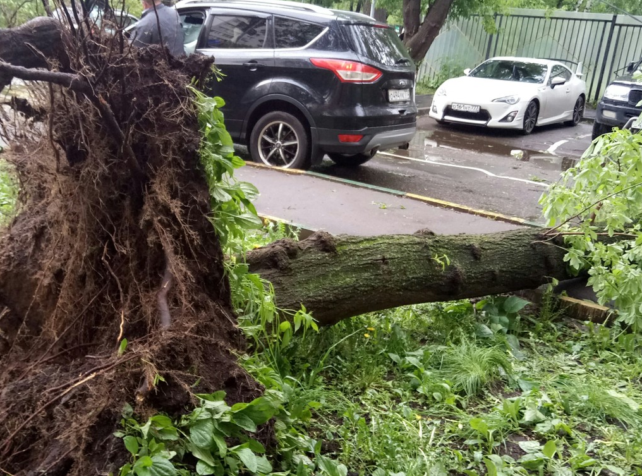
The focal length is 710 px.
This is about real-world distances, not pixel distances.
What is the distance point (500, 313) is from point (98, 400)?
3.43 m

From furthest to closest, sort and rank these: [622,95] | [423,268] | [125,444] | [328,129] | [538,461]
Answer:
[622,95] → [328,129] → [423,268] → [538,461] → [125,444]

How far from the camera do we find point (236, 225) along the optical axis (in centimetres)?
292

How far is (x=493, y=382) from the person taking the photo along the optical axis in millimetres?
4216

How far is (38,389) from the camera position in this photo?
2561 mm

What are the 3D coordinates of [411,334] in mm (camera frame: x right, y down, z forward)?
(592, 640, 4745)

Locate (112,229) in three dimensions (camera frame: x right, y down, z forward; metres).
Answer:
(-0.84, -0.03, 2.80)

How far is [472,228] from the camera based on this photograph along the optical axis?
21.3 feet

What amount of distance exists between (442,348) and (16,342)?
2.51 m

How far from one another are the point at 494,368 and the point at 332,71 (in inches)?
204

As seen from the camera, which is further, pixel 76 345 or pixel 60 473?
pixel 76 345

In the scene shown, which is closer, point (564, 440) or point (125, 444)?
point (125, 444)

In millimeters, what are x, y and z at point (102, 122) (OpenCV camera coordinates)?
(-826, -435, 2630)

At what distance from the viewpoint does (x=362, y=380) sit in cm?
395

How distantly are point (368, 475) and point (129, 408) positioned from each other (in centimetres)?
129

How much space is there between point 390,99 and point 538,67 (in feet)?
27.4

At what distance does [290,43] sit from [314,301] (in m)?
5.71

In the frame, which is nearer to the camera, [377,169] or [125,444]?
[125,444]

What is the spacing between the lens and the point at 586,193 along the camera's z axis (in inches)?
214

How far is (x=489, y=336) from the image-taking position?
15.4 feet

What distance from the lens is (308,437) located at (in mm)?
3235

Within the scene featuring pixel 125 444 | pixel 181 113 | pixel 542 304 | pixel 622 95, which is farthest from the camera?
pixel 622 95

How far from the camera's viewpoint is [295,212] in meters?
6.49
